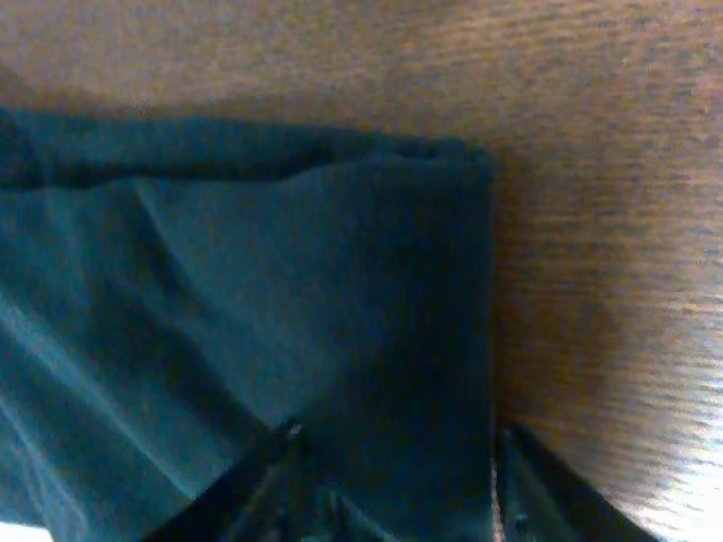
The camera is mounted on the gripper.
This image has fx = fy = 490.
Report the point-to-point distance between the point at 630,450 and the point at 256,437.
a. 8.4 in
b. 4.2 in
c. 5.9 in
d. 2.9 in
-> d
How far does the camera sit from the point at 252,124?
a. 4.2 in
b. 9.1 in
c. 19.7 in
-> a
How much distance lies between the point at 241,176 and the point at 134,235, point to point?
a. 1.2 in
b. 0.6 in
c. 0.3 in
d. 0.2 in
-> a
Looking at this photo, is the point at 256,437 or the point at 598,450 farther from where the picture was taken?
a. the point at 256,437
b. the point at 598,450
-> a
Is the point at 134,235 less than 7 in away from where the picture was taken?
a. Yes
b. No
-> a
